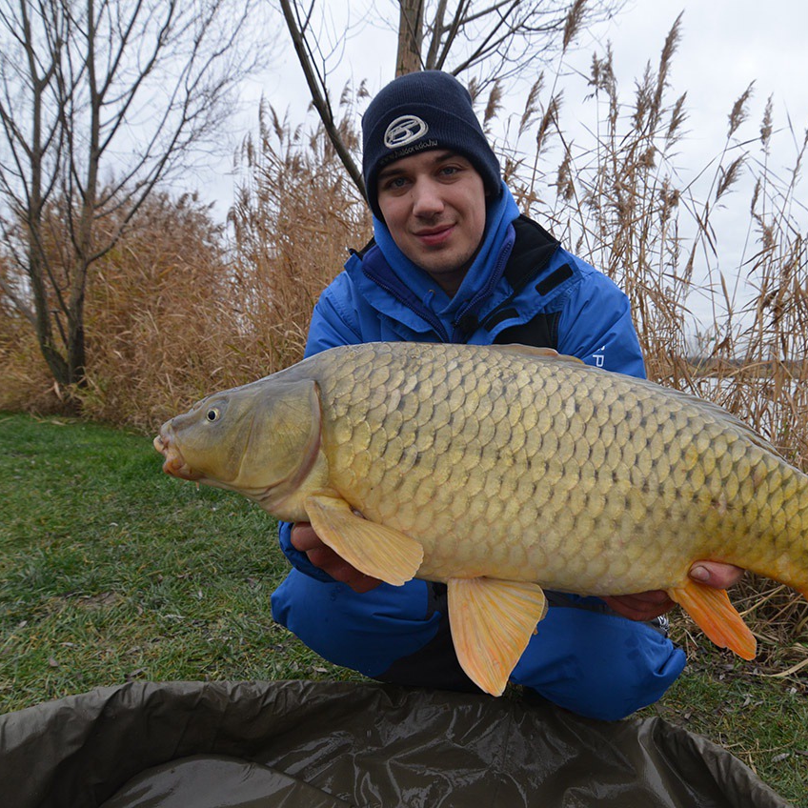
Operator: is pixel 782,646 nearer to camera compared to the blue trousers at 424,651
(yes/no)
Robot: no
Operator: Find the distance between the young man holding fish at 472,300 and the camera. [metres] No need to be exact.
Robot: 0.92 metres
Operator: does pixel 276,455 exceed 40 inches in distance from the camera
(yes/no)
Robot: no
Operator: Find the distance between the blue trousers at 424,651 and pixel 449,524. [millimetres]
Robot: 339 millimetres
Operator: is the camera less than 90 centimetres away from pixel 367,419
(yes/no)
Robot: yes
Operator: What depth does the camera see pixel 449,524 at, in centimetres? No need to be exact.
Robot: 66 centimetres
